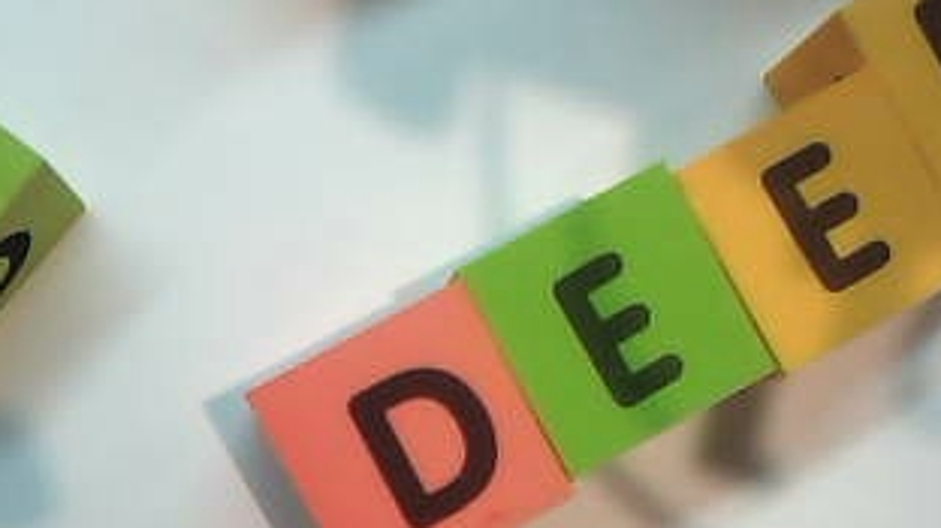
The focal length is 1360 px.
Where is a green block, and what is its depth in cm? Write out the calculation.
Pixel: (619, 318)
Opposite edges: (561, 214), (674, 424)
Size in pixels = √((674 - 561)² + (424 - 214)²) = 238 px
True size ≈ 5.0 cm
Depth = focal length · true size / size in pixels = 1360 · 5.0 / 238 = 28.6 cm
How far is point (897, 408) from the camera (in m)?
0.344
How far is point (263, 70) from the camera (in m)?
0.328
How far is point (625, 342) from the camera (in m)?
0.285
